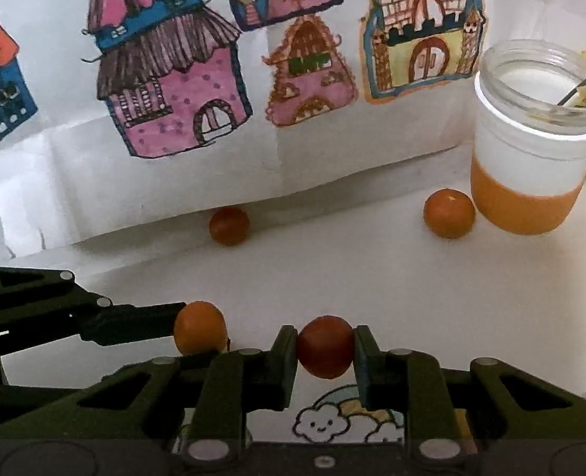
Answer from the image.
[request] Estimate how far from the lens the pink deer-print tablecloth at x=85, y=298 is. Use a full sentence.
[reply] The camera can't see the pink deer-print tablecloth from here.
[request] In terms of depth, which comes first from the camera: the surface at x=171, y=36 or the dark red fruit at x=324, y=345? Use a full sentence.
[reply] Of the surface at x=171, y=36 and the dark red fruit at x=324, y=345, the lower depth value goes to the dark red fruit at x=324, y=345.
